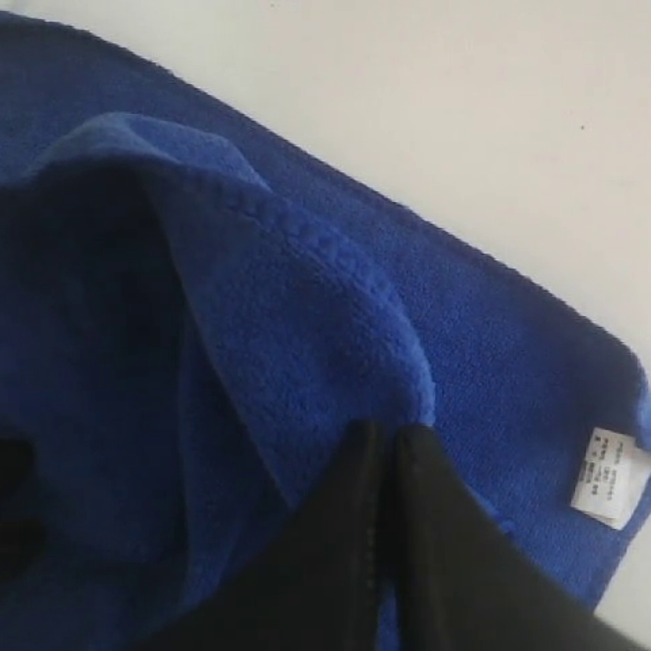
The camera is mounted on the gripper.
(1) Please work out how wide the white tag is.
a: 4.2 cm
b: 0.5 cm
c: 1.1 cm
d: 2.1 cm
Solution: d
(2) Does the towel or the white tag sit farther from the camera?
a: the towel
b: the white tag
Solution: b
